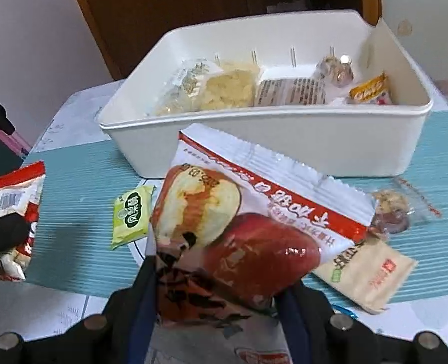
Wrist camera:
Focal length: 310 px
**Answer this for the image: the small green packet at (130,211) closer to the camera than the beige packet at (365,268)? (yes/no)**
no

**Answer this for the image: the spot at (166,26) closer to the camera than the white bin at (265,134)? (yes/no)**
no

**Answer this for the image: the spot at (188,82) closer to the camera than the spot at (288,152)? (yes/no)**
no

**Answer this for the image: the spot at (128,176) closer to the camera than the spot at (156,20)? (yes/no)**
yes

